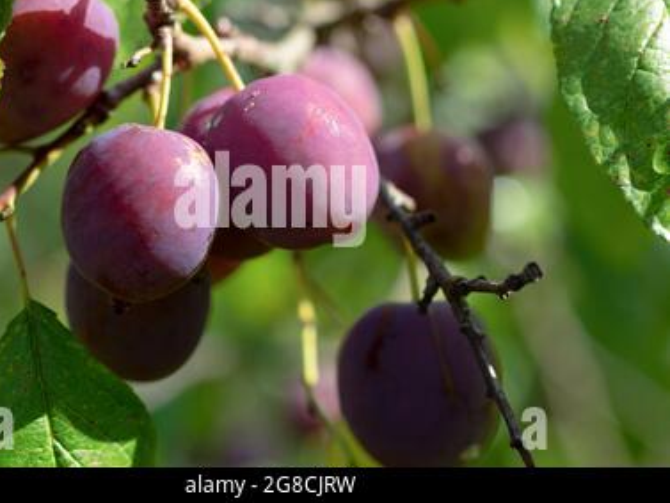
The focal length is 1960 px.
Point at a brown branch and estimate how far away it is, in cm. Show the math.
Position in the image: (462, 308)
Endpoints: (384, 180), (534, 464)
Size in the image = sqrt((534 - 384)**2 + (464 - 180)**2) = 321 px
Actual size ~ 6.9 cm
Depth = focal length * actual size / size in the image = 1960 * 6.9 / 321 = 42.1 cm
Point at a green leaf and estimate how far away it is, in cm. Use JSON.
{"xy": [52, 404], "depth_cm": 44.2}
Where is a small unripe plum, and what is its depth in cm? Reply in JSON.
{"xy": [52, 55], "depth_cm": 43.7}
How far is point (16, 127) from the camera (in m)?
0.44
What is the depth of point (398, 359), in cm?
46.9
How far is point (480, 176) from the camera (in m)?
0.57
